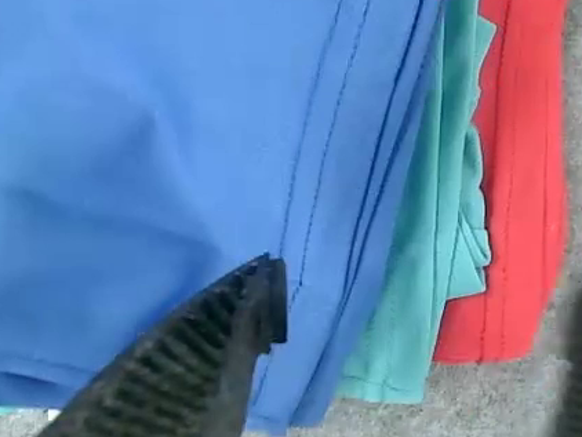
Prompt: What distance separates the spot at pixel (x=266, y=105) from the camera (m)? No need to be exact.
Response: 0.18m

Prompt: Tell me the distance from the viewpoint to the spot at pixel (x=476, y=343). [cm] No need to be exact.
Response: 20cm

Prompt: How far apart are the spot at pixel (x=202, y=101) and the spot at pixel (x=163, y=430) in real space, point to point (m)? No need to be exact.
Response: 0.11m

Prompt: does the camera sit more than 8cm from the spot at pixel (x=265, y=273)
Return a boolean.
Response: true

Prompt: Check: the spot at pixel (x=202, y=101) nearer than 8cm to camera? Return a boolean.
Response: false

